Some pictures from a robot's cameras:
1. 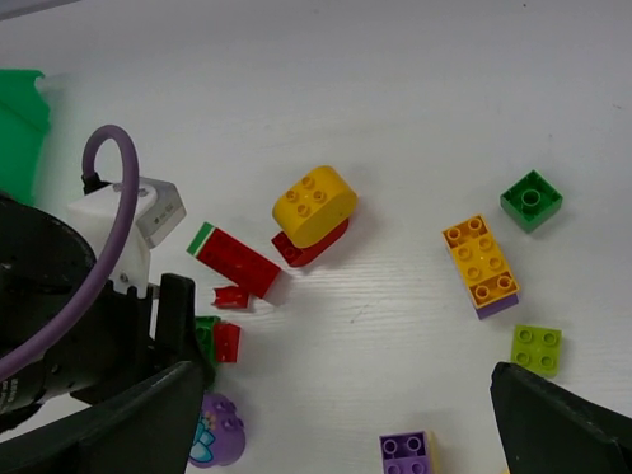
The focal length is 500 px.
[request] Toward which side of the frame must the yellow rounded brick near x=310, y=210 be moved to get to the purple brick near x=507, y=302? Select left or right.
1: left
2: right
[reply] 2
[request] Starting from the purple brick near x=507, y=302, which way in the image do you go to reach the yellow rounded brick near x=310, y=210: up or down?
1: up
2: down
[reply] 1
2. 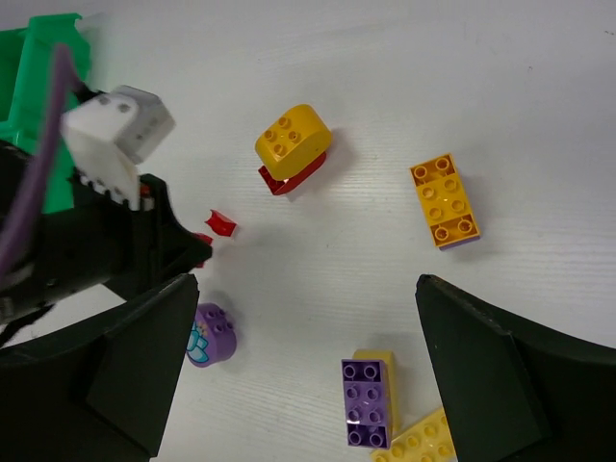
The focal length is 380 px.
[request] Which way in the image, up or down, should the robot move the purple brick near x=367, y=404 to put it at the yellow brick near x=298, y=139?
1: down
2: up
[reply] 2
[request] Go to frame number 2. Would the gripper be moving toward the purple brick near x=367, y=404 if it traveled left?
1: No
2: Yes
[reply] 1
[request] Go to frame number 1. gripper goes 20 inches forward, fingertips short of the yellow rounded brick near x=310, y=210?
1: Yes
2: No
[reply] 2
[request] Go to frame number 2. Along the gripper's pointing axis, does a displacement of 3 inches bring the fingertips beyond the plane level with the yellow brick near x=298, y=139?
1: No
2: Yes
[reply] 1
